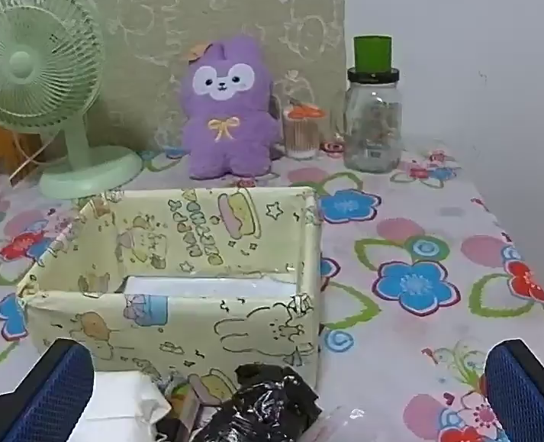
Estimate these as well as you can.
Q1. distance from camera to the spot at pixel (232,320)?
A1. 267 millimetres.

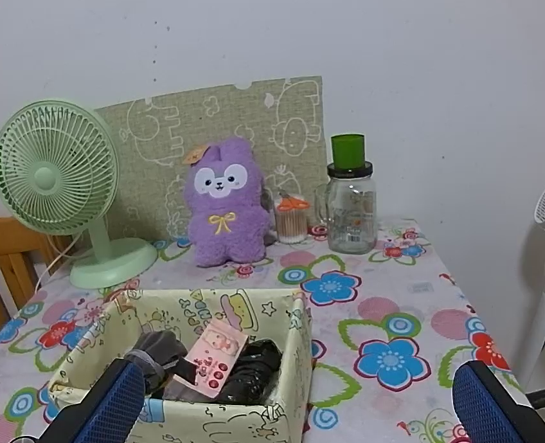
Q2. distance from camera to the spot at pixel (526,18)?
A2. 601 millimetres.

